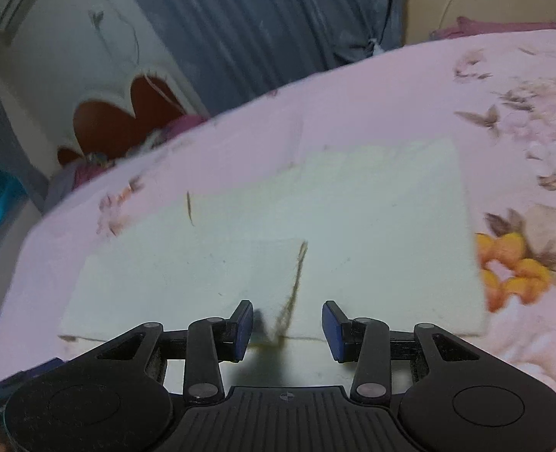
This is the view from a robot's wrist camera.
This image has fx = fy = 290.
1. Depth estimate for the point at (272,67), please. A rough figure will do.
1317 mm.
2. Can you estimate how far the point at (270,0) is from the point at (296,360)? A rough figure will do.
1455 mm.
3. Range to the point at (459,366)? A rough figure will do.
56 mm.
4. depth of the point at (296,360)
A rough figure will do.
150 mm.
